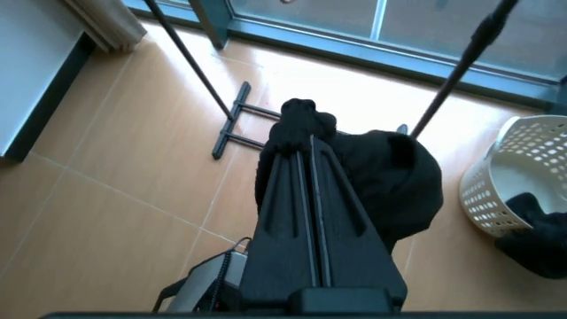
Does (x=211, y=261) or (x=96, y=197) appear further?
(x=96, y=197)

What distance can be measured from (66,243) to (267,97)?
1.15 meters

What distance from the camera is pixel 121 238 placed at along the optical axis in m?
1.27

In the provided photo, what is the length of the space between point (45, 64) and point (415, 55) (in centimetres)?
199.6

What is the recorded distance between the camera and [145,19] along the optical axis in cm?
163.6

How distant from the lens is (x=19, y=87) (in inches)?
59.05

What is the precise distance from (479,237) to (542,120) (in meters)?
0.46

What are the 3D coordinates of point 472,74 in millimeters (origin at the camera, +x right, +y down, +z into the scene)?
(818, -359, 1212)

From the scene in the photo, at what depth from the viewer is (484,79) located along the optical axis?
47.03 inches

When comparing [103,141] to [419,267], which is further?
[103,141]

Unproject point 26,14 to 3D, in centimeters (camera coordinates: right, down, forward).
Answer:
(-134.7, -75.9, 148.7)

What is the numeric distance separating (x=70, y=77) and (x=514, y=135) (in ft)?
7.21

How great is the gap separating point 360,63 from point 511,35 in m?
0.57

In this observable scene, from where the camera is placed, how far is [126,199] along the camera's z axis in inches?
52.09

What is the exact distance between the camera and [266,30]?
146.7 cm

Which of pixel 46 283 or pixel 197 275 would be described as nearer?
pixel 197 275

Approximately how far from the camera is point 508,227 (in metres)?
0.84

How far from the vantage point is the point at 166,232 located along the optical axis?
4.094 ft

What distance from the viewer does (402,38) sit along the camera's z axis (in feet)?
4.35

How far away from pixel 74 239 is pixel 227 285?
875 millimetres

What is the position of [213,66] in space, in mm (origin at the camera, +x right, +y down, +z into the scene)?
(-355, -476, 1480)
